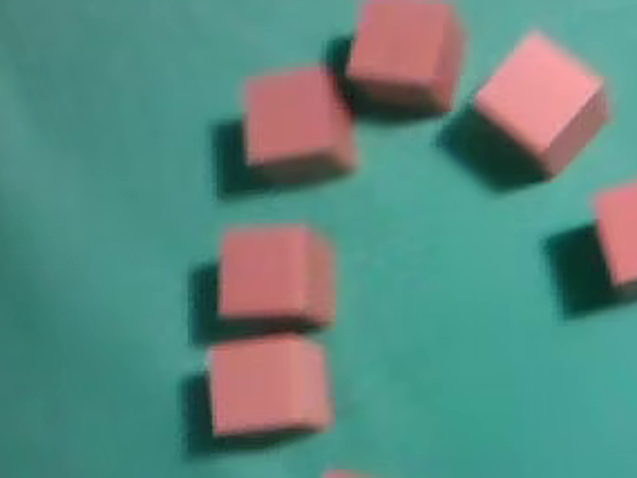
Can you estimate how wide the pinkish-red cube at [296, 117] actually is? I'd estimate 0.038 m.
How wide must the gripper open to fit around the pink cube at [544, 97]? I'd say 0.038 m.
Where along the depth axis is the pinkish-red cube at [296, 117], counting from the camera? The camera is 0.377 m from the pinkish-red cube at [296, 117].
